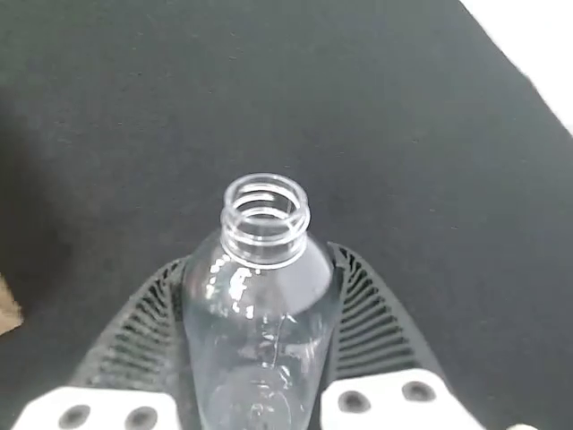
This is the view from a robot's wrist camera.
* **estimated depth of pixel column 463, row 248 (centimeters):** 24
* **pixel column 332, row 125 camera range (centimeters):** 25
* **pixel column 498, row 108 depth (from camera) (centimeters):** 30
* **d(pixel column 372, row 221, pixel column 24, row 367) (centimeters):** 18
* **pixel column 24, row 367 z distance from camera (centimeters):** 17
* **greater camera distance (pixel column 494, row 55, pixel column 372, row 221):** pixel column 494, row 55
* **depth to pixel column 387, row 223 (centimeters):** 24
